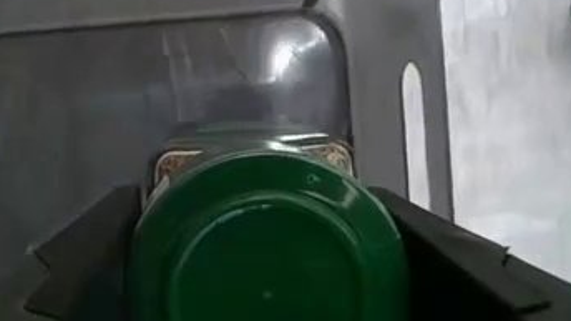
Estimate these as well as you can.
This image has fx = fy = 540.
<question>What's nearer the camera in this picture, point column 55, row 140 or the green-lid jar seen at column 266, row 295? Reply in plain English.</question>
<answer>The green-lid jar seen at column 266, row 295 is in front.</answer>
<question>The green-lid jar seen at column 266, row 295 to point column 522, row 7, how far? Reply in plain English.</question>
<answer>The distance is about 21.5cm.</answer>
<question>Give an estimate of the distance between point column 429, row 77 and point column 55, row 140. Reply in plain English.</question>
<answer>Looks like 16.8cm.</answer>
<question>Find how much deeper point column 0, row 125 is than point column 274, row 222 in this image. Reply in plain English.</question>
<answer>I'd say 15.0cm.</answer>
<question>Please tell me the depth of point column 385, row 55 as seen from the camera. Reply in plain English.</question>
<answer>Point column 385, row 55 sits about 24.2cm away.</answer>
